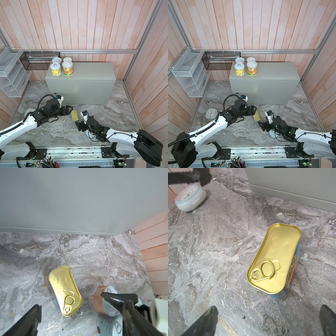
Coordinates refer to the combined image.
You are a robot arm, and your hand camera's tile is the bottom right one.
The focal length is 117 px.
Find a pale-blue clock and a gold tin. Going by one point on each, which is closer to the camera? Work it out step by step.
Pale-blue clock: at (190, 198), depth ≈ 37.9 cm
Gold tin: at (274, 260), depth ≈ 16.1 cm
Depths: 16.1 < 37.9
Closer: gold tin
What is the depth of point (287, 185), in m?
0.26
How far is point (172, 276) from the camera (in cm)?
26.5
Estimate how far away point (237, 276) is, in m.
0.22
